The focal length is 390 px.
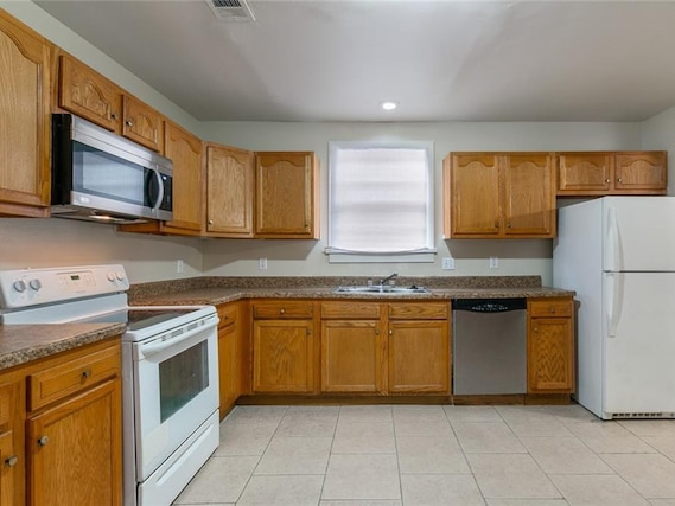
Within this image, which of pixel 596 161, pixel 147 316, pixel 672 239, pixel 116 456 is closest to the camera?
pixel 116 456

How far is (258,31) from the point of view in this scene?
2.16m

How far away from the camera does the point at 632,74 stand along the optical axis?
2.58m

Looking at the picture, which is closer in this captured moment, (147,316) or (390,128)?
(147,316)

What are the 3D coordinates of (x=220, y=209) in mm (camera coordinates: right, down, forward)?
(-945, -356, 3161)

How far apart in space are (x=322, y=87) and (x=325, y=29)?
742 millimetres

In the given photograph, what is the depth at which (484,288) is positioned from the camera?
3.42 metres

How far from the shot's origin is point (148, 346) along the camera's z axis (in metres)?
1.71

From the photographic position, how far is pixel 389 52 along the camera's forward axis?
2.35 meters

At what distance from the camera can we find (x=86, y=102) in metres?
1.86

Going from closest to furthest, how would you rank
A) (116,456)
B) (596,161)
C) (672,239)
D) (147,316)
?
(116,456)
(147,316)
(672,239)
(596,161)

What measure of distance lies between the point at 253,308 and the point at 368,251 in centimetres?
118

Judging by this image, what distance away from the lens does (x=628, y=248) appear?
2664 mm

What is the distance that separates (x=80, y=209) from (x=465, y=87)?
101 inches

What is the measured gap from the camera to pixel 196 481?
6.81 feet

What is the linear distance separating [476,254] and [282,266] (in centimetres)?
183

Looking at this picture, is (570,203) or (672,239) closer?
(672,239)

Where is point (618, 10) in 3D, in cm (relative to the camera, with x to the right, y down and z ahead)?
(143, -124, 191)

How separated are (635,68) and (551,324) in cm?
188

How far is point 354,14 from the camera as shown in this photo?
1.99 meters

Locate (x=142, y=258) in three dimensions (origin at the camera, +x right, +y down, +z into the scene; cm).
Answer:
(-143, 4, 290)

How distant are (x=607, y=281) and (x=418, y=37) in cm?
211

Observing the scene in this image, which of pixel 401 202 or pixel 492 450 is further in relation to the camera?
pixel 401 202
